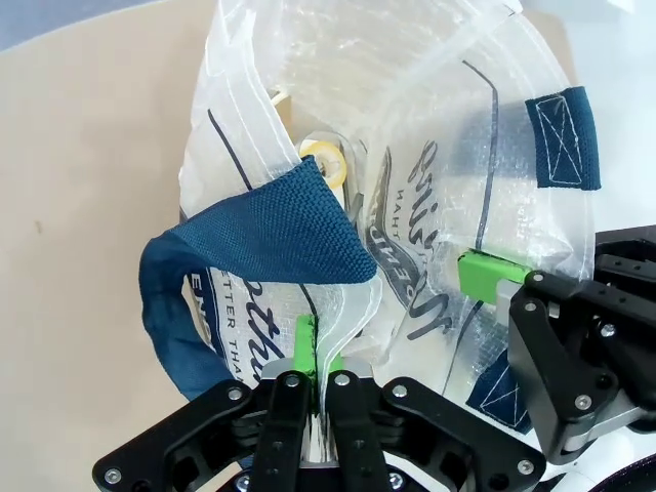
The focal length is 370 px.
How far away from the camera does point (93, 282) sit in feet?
1.04

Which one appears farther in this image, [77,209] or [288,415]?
[77,209]

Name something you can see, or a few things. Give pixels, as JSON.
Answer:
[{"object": "script lettering", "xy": [432, 306]}]

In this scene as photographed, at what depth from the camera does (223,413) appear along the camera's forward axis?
93 mm

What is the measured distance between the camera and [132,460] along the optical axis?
0.07 m

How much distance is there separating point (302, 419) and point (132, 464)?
4.6 cm

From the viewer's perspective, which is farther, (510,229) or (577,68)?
(577,68)

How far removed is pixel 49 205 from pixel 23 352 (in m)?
0.17

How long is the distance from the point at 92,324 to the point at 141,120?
0.688ft

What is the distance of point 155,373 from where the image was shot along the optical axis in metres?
0.36

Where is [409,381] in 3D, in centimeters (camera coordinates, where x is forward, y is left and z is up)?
(10.7, -2.5, -4.0)

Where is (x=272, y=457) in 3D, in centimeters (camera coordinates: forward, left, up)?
(7.7, 1.3, -4.8)

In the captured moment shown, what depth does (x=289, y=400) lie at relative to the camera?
99 millimetres

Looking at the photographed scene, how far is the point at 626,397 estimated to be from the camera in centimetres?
7.5

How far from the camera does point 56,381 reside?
315mm

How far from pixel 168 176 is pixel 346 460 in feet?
1.05

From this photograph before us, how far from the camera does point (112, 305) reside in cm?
32.8

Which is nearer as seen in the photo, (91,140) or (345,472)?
(345,472)
